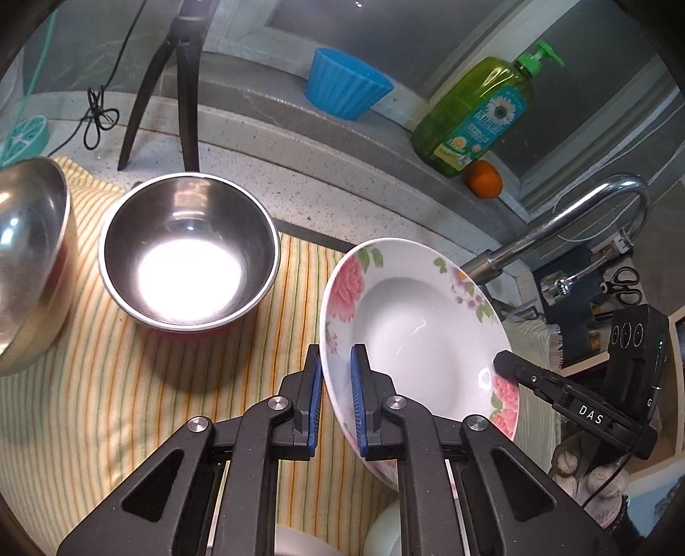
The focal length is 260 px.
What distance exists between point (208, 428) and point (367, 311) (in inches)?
4.51

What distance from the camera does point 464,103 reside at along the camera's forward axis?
0.26 meters

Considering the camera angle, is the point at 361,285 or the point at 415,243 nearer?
the point at 361,285

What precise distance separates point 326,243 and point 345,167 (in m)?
0.12

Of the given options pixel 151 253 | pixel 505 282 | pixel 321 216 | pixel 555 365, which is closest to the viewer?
pixel 151 253

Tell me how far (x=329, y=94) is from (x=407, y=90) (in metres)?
0.17

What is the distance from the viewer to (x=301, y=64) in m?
0.28

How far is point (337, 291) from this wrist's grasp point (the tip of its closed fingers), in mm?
31

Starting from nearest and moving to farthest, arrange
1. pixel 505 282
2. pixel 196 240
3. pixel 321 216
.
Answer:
pixel 196 240 < pixel 321 216 < pixel 505 282

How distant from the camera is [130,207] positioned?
0.12m

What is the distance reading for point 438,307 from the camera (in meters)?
0.19

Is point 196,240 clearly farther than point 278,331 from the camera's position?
No

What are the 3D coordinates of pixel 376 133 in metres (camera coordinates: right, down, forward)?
(0.051, -0.204, 0.311)

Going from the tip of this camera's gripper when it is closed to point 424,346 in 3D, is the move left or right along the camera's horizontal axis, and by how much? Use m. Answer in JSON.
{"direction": "right", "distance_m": 0.062}

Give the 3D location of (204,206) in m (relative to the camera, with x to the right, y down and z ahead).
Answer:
(-0.092, -0.053, 0.158)

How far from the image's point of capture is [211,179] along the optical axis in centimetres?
15.2

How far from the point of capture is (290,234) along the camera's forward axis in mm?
267

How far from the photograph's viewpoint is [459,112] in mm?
265

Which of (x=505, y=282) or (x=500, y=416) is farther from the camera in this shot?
(x=505, y=282)

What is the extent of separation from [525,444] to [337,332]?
396mm

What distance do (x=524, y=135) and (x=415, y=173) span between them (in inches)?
13.48

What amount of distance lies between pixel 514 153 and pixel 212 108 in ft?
1.95

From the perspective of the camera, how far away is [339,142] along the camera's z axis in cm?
29.6

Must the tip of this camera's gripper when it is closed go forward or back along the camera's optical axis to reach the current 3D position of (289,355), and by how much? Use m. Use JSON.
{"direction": "forward", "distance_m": 0.052}

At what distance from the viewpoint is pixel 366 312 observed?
0.16m

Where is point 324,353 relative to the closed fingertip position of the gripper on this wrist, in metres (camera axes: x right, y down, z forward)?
(-0.006, -0.006, -0.024)

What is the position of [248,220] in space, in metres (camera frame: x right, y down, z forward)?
(-0.060, -0.043, 0.164)
